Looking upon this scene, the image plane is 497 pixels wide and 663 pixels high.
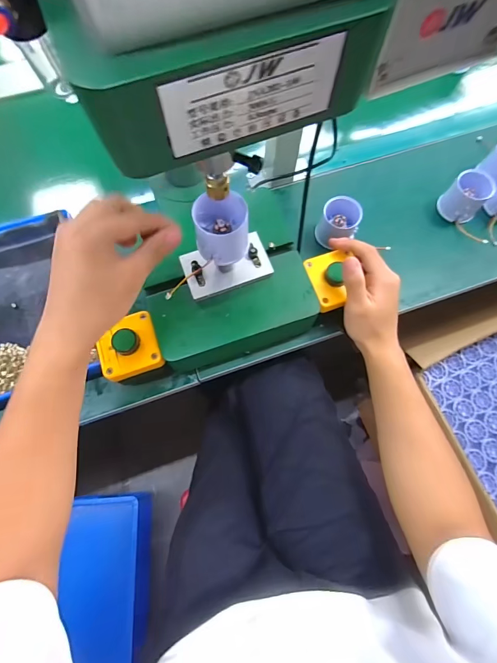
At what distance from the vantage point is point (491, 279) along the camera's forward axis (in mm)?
470

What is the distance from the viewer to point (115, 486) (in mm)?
1022

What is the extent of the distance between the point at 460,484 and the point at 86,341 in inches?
16.73

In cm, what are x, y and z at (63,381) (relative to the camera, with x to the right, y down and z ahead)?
(-15.0, 4.0, 27.6)

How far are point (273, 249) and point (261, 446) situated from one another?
10.82 inches

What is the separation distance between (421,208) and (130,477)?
102.4 cm

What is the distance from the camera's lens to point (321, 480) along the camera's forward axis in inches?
17.96

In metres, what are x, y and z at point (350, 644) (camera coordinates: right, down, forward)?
(0.110, 0.337, 0.368)

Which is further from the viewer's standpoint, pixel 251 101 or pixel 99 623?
pixel 99 623

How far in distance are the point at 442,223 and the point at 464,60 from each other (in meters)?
0.378

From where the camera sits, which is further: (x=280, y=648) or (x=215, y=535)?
(x=215, y=535)

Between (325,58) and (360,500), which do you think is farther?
(360,500)

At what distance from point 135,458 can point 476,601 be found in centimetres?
94.2

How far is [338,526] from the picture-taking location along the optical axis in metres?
0.436

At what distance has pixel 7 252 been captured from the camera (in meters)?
0.472

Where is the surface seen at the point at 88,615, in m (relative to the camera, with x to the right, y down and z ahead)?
(-0.379, 0.670, 0.807)

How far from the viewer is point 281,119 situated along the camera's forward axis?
0.161 m

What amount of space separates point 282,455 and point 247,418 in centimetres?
7.5

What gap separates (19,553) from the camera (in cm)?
28.8

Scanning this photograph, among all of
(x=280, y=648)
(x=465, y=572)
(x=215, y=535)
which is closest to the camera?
(x=465, y=572)

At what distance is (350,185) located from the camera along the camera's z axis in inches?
20.23

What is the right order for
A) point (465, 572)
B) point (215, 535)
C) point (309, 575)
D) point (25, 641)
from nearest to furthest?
point (25, 641) < point (465, 572) < point (309, 575) < point (215, 535)

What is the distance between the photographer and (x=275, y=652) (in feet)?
1.245
